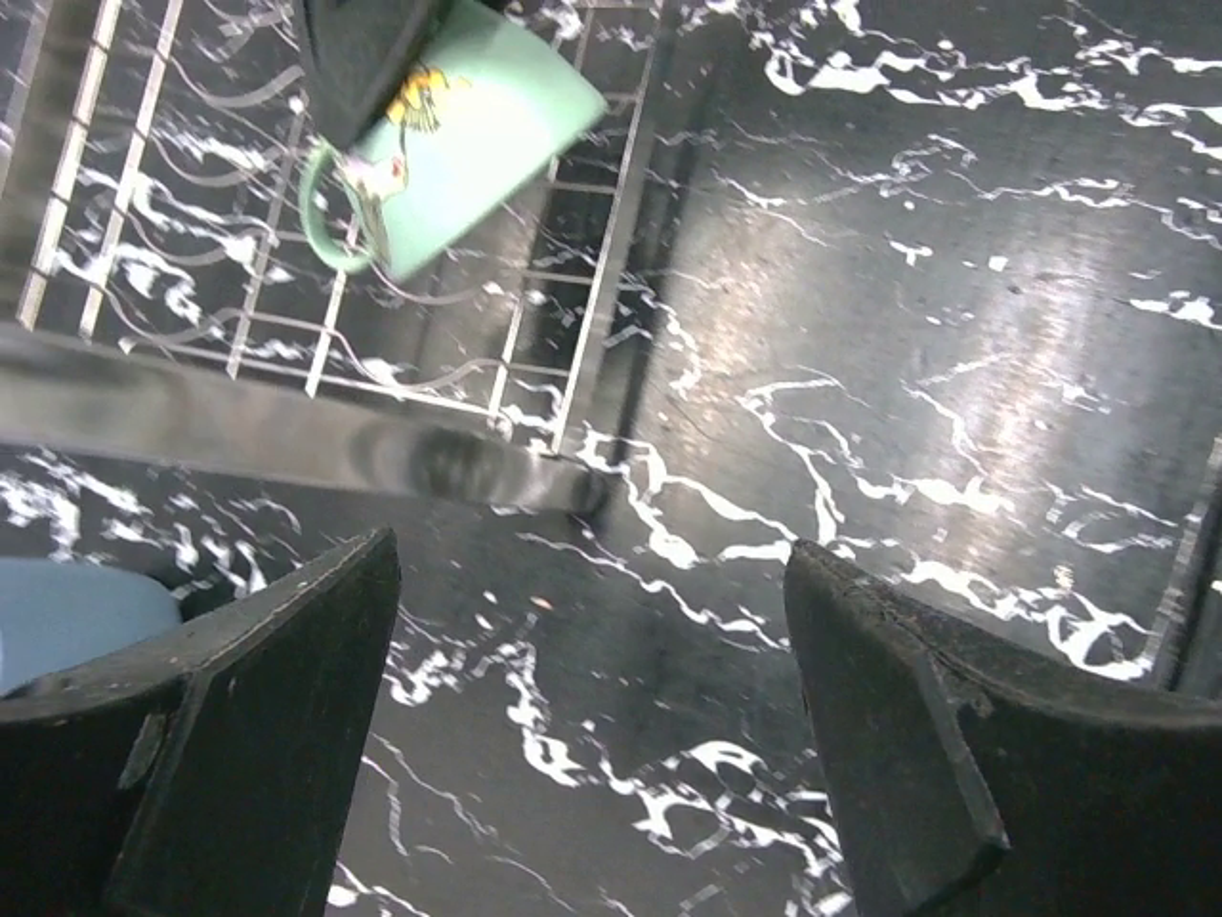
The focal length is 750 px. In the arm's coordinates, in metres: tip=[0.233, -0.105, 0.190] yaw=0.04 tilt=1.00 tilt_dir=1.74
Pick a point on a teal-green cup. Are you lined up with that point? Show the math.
Teal-green cup: at (489, 104)
Where the gripper would land if it went straight down: (676, 554)
Gap right in the image ≈ -0.036 m
Gap up in the image ≈ 0.126 m
Image right, in the arm's axes = (cos(yaw), sin(yaw)) = (cos(0.04), sin(0.04)) = (0.999, 0.040)
Image up, in the arm's axes = (-sin(yaw), cos(yaw)) = (-0.040, 0.999)
Move = gap right × image right + gap up × image up = -0.036 × (0.999, 0.040) + 0.126 × (-0.040, 0.999) = (-0.041, 0.124) m
Target = tip + move = (0.233, -0.105) + (-0.041, 0.124) = (0.192, 0.019) m
Length of the move = √((-0.041)² + 0.124²) = 0.131 m
Lined up (within 0.02 m)? 0.131 ≥ 0.02, so no
